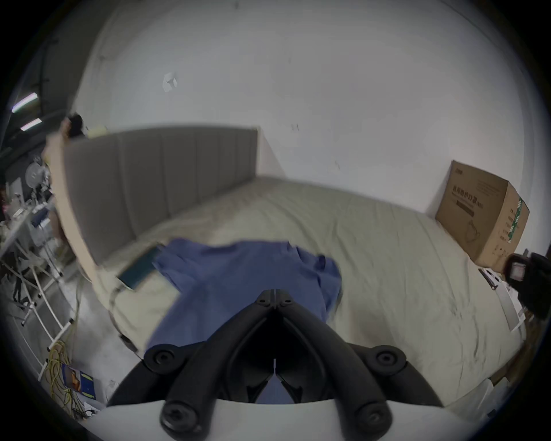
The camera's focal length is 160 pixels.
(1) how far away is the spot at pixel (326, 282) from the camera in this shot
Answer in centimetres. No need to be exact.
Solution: approx. 30 centimetres
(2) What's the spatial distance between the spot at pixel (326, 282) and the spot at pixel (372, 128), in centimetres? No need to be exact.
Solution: approx. 107 centimetres
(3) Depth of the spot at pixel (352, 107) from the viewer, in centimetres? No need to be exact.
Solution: approx. 83 centimetres
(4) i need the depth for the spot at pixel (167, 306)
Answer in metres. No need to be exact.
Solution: approx. 0.24 metres
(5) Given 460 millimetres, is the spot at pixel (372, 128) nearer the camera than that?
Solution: no
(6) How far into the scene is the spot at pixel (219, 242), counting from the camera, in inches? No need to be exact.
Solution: approx. 17 inches
